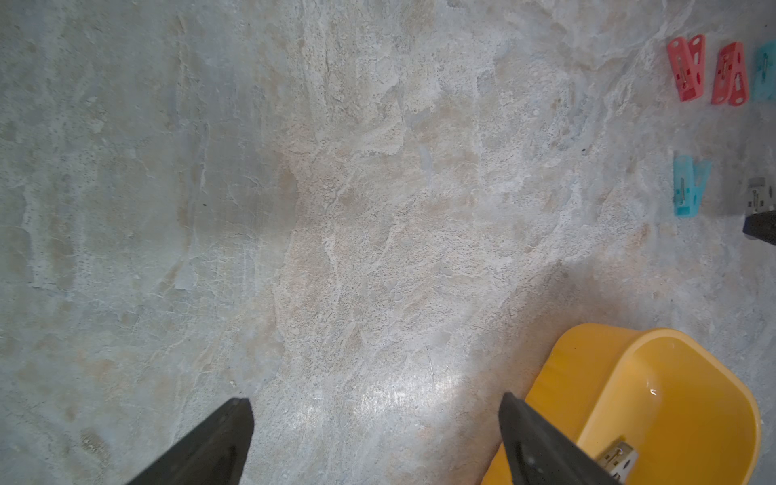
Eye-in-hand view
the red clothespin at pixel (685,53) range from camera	0.258 m.
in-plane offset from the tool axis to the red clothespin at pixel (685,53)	0.290 m right, then 0.128 m up.
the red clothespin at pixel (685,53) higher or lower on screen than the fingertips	Higher.
